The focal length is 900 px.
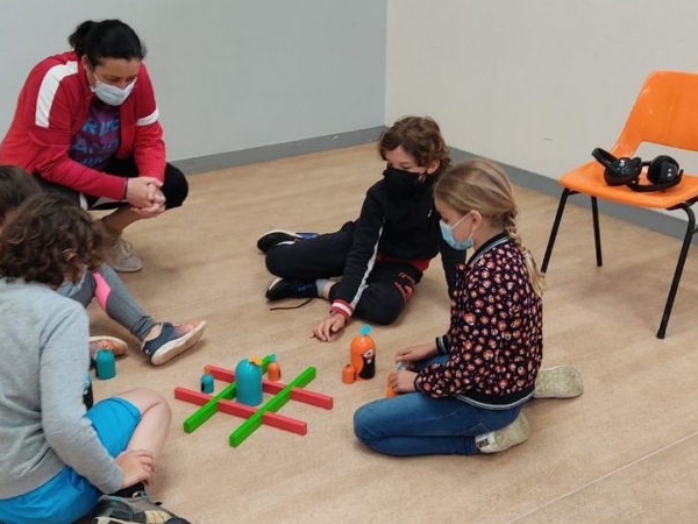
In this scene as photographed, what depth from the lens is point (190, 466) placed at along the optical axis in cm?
216

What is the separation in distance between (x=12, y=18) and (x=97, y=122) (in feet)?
3.62

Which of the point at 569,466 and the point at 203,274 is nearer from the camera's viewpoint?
the point at 569,466

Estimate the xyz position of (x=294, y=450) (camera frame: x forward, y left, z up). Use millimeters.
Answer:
(2221, 134, -465)

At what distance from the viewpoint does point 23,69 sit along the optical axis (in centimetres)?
385

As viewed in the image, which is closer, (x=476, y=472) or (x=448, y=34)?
(x=476, y=472)

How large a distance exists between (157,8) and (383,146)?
6.42ft

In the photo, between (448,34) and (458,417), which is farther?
(448,34)

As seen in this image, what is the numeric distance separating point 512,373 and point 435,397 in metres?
0.19

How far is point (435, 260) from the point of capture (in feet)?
11.1

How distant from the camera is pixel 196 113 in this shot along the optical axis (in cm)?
439

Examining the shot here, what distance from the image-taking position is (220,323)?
2893 mm

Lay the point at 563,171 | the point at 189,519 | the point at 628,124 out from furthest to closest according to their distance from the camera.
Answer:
1. the point at 563,171
2. the point at 628,124
3. the point at 189,519

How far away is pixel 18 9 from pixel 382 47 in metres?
1.94

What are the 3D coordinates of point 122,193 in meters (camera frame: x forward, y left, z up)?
(3.02, 0.76, 0.23)

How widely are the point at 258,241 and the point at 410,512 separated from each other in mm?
1681

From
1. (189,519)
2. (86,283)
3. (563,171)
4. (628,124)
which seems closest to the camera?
(189,519)

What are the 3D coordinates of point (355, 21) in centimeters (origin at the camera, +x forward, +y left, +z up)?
(474, -3, 127)

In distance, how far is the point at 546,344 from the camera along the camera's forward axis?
2740 mm

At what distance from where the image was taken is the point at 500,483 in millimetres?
2089

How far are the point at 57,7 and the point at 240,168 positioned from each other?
1.18m

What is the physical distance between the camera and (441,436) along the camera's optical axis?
2.18 m

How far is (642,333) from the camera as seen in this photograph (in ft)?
9.23
